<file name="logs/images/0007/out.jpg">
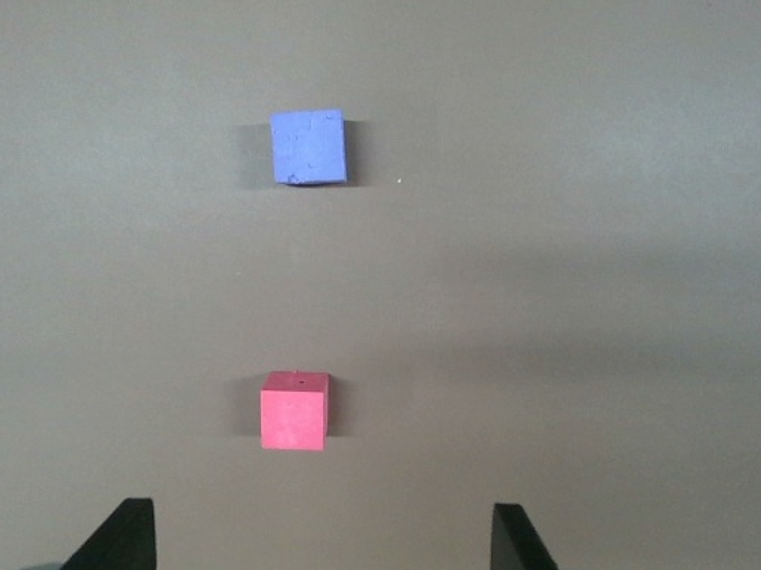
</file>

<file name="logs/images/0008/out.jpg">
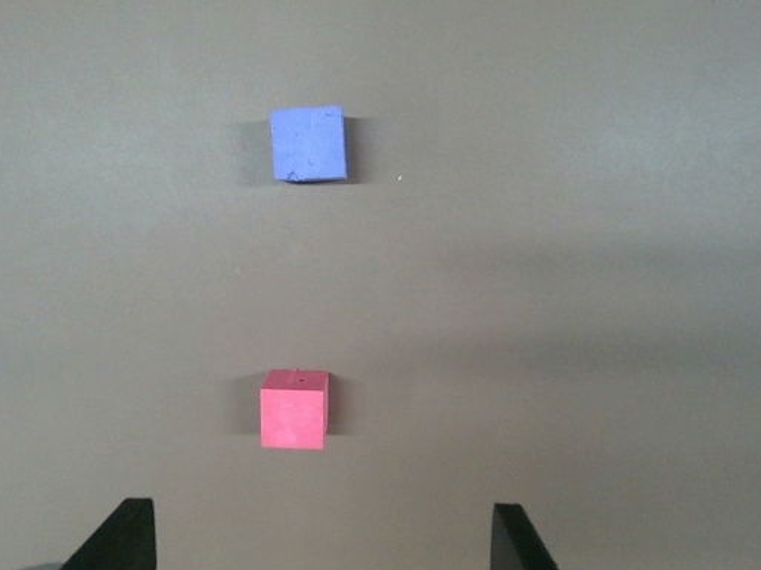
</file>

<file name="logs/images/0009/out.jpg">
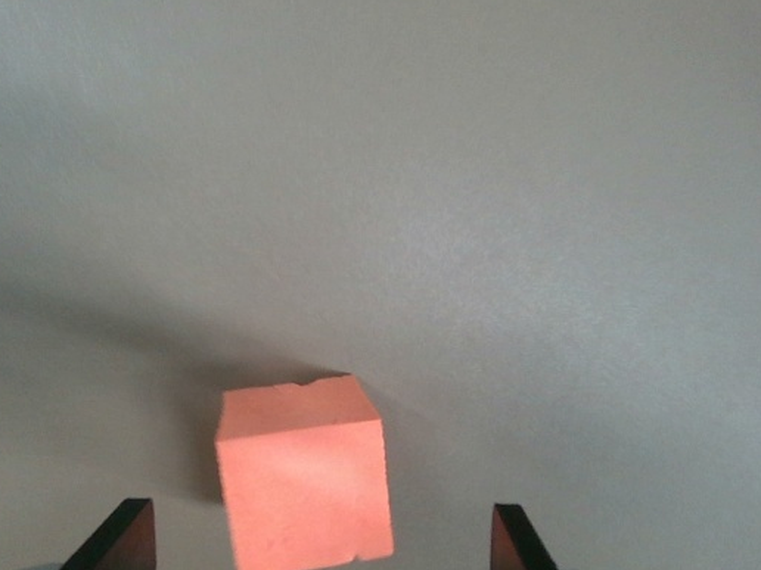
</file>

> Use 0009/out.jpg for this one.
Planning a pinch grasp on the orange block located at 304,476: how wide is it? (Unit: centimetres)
Something like 6.1 centimeters.
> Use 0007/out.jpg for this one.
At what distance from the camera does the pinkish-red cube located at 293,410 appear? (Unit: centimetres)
54.1 centimeters from the camera.
